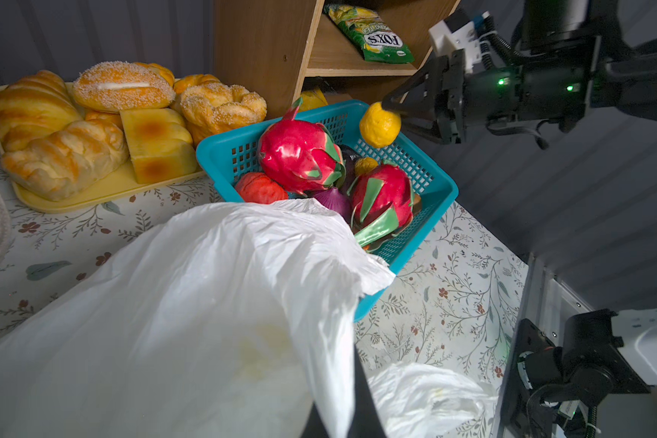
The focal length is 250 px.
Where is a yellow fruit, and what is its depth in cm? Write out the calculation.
Pixel: (379, 123)
Endpoints: (363, 116), (396, 137)
Apparent span = √((396 - 363)² + (137 - 116)²) = 39 px
Real span ≈ 5.3 cm
Distance = focal length × real span / apparent span = 250 × 5.3 / 39 = 34.0 cm
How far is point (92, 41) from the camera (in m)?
0.37
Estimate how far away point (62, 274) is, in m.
0.26
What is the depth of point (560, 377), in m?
0.35
